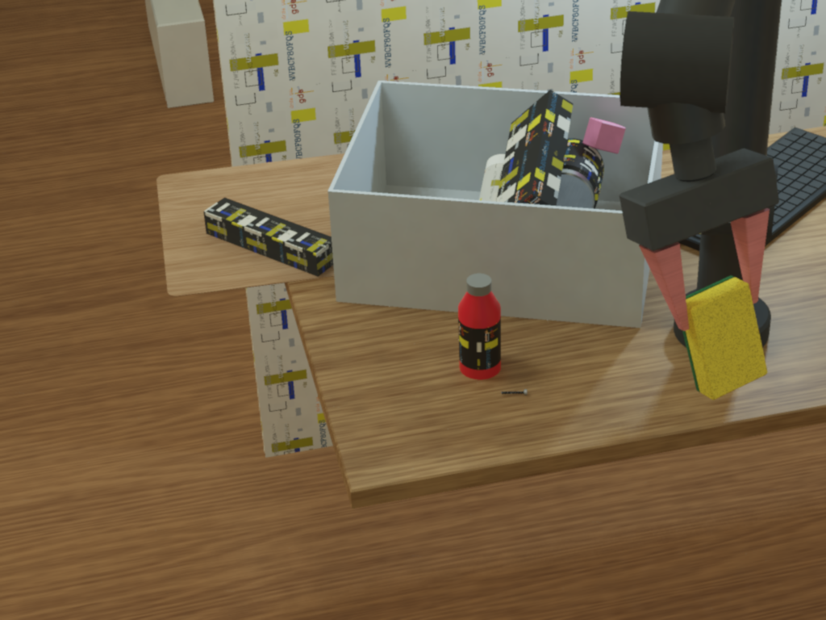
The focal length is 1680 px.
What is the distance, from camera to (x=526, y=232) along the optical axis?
82.47 inches

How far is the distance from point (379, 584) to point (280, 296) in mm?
525

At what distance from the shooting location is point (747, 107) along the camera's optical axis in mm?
1933

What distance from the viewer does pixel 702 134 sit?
1588 mm

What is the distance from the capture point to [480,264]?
2.136 meters

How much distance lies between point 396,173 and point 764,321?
613mm

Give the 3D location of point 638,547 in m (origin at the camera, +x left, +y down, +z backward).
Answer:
(-0.389, 0.410, -2.897)

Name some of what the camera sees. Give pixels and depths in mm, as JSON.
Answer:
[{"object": "box", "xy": [269, 236], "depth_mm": 2281}, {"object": "block", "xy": [604, 136], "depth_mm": 2257}]

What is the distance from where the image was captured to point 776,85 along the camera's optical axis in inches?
114.87

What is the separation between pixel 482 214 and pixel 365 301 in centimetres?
21.7

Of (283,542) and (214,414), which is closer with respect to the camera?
(283,542)

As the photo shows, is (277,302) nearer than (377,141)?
No

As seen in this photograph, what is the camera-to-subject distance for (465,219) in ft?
6.892

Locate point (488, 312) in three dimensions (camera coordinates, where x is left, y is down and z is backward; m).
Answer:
(-0.091, 0.003, -2.018)

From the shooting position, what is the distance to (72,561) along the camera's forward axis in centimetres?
291.8

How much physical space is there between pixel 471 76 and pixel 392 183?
0.404m

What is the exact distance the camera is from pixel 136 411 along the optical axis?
3.254 m

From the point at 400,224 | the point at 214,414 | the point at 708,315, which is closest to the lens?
the point at 708,315
